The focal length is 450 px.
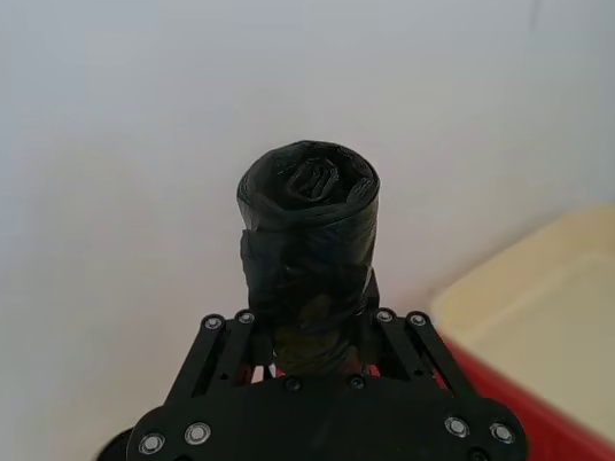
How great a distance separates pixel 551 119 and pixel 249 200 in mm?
515

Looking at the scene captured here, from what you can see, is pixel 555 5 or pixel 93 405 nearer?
pixel 93 405

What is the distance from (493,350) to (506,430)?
418mm

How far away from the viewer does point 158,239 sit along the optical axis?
1.084ft

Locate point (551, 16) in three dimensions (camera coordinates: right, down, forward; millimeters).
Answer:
(262, -230, 484)

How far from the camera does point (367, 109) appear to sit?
0.402 metres

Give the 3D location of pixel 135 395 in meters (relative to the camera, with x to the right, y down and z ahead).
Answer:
(-0.136, 0.131, 0.355)

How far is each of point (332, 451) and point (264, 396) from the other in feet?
0.084

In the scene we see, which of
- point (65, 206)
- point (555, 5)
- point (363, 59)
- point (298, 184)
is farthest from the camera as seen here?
point (555, 5)

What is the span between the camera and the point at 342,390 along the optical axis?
4.96 inches

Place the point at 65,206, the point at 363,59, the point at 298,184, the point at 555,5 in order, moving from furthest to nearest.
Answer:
the point at 555,5, the point at 363,59, the point at 65,206, the point at 298,184

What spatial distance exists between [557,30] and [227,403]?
547mm

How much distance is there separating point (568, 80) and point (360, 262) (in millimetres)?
513

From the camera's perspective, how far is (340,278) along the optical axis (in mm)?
152

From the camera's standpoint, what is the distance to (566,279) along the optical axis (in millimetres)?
575

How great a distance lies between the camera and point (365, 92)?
396 millimetres

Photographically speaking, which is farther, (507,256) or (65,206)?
(507,256)

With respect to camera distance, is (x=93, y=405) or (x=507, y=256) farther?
(x=507, y=256)

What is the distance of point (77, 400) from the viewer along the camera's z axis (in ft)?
1.082

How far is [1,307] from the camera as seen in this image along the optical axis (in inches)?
11.08

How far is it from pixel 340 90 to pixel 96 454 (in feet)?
1.164

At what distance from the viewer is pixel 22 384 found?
0.303 m

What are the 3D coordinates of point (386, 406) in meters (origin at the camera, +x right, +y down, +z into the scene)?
(0.021, 0.047, 0.121)
